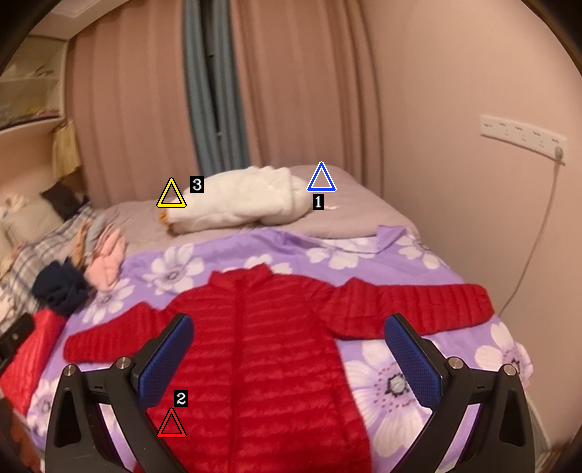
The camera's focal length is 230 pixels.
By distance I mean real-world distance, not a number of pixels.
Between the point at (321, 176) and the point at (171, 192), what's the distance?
1.044 m.
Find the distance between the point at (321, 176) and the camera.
1.245 m.
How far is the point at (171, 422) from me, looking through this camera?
0.251 m.
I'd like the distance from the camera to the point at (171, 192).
1.444 m.
